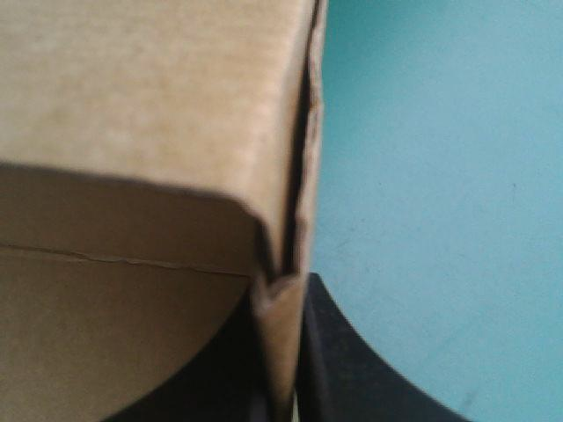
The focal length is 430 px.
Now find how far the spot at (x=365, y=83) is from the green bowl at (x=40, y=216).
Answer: I can't tell, because I don't see any green bowl.
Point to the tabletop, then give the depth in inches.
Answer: (x=440, y=176), 11.9 inches
